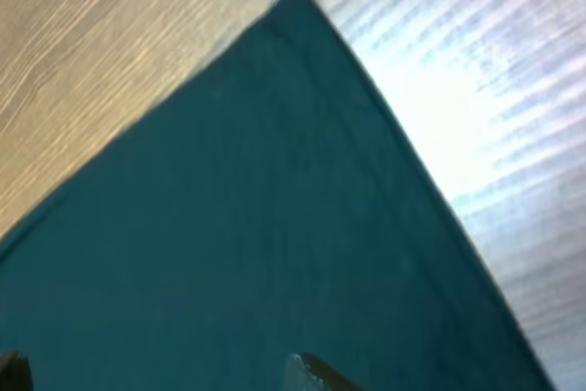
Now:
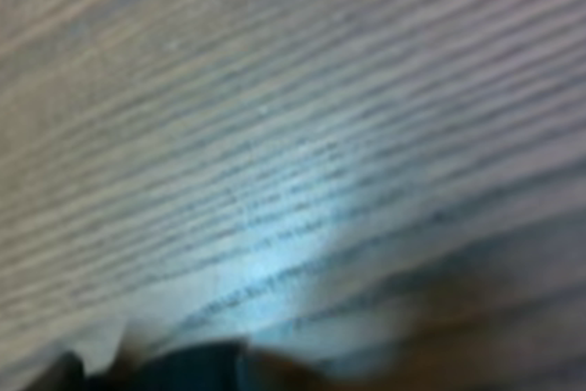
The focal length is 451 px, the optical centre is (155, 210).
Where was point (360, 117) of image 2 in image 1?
out of view
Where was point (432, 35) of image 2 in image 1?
out of view
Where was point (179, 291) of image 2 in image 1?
out of view
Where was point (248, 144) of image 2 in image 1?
out of view
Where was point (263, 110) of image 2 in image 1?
out of view
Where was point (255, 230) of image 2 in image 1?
out of view
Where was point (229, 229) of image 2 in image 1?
out of view
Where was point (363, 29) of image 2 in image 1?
out of view
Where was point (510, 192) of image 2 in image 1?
out of view
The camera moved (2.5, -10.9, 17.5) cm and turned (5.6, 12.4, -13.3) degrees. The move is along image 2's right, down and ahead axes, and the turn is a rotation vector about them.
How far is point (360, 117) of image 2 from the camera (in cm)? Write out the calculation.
Same point in image 1: out of view, so can't triangulate
Estimated depth ≈ 9.9 cm
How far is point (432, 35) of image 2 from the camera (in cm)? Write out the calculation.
Same point in image 1: out of view, so can't triangulate
Estimated depth ≈ 9.6 cm
